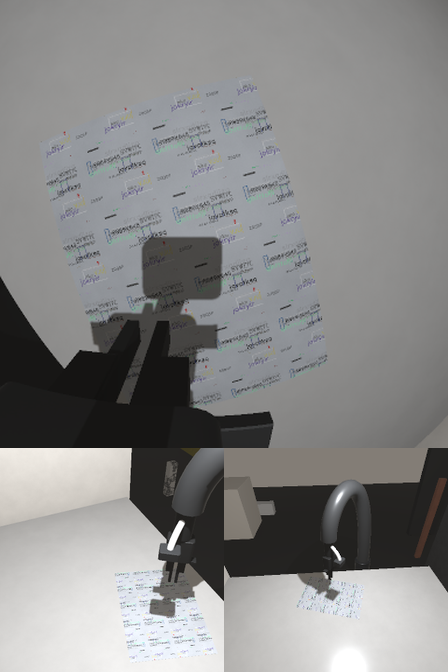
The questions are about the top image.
Q1. Find the distance between pixel (303, 289) and the camera.
A1. Approx. 0.231 m

Q2. What's the depth to pixel (435, 264)?
A2. Approx. 0.255 m

Q3. Pixel (255, 171) — depth?
A3. Approx. 0.222 m

Q4. Is it pixel (112, 65) or pixel (387, 139) that's closer to the camera?
A4. Pixel (112, 65)

